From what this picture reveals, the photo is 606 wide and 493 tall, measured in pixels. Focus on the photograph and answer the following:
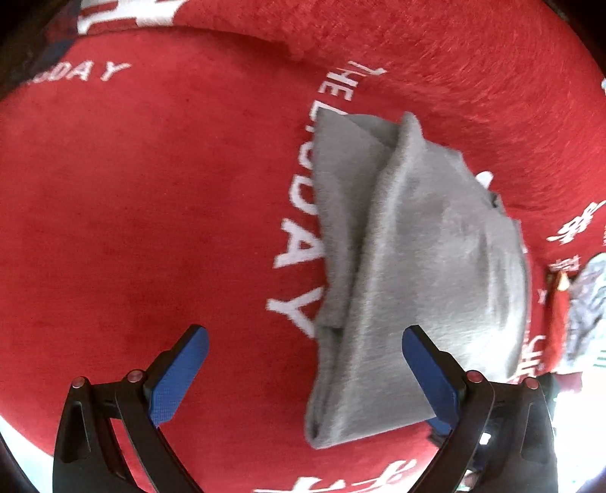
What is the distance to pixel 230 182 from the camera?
0.514 feet

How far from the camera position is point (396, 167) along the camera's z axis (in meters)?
0.15

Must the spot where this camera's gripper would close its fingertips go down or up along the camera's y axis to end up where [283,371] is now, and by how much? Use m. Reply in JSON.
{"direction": "down", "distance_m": 0.043}

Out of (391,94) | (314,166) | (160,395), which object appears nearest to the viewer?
(160,395)

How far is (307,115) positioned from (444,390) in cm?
21.8

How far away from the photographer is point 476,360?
0.20m

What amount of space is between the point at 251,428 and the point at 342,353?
0.09 meters

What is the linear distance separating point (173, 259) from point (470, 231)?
26.4 centimetres

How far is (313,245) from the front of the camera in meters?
0.16

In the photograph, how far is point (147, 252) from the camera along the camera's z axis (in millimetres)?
124

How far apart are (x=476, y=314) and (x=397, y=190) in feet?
0.50

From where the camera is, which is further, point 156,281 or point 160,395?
point 156,281

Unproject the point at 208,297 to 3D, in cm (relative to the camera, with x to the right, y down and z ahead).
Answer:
(-6.4, 2.6, 14.5)

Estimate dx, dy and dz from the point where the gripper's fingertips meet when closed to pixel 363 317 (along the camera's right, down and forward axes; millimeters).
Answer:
(35, 1, 3)

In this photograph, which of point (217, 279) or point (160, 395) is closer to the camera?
point (160, 395)

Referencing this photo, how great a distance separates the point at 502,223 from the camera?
27.6cm

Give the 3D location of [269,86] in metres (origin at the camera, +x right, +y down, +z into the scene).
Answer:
(-0.034, -0.160, 0.173)

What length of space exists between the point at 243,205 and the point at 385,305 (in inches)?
4.65

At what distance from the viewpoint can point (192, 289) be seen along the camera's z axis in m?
0.14

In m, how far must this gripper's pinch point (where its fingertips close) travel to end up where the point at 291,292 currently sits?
0.03

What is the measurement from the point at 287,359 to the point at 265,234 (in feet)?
0.28

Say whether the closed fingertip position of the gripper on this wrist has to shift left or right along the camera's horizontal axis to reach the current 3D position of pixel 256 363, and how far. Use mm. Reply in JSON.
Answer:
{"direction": "left", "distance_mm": 32}

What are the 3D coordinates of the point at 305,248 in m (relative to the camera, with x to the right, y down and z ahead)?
(0.001, -0.007, 0.161)

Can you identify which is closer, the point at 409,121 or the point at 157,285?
the point at 157,285

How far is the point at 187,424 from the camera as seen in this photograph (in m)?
0.13

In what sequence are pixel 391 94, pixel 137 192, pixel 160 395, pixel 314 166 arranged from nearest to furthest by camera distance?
pixel 160 395, pixel 137 192, pixel 314 166, pixel 391 94

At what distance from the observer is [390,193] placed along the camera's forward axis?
0.481 ft
